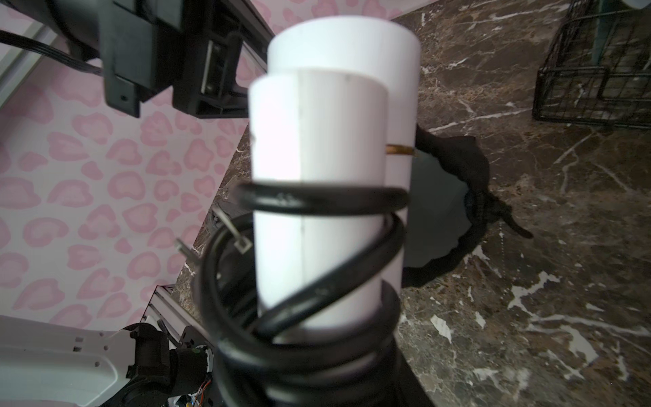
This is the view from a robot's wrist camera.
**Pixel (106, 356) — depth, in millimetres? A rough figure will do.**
246 mm

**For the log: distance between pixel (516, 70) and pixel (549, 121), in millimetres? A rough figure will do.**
93 mm

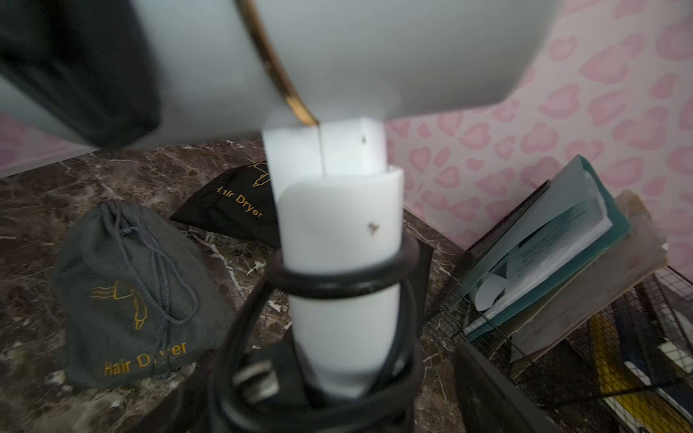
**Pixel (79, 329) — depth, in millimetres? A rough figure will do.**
263 mm

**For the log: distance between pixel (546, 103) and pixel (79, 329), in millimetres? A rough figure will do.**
806 mm

